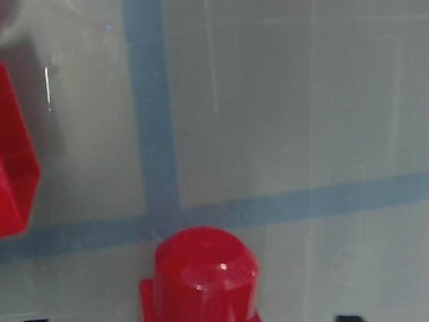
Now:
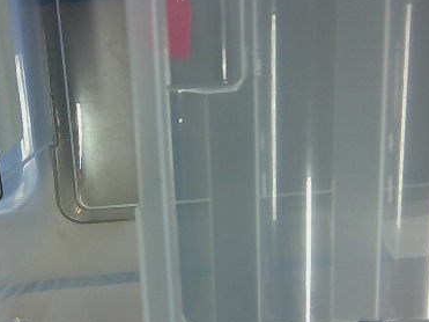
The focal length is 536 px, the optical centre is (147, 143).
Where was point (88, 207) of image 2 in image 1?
out of view
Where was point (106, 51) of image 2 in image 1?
out of view
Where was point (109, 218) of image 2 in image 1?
out of view
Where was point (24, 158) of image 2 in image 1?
out of view
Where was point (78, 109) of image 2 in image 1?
out of view
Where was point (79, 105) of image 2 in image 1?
out of view
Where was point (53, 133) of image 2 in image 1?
out of view
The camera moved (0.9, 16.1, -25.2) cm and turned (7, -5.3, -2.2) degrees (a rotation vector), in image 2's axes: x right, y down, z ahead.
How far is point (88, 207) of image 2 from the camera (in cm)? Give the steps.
In image 1: out of view, so can't triangulate
Depth ≈ 44.1 cm
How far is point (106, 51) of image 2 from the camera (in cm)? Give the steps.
In image 1: out of view, so can't triangulate
Depth ≈ 41.4 cm
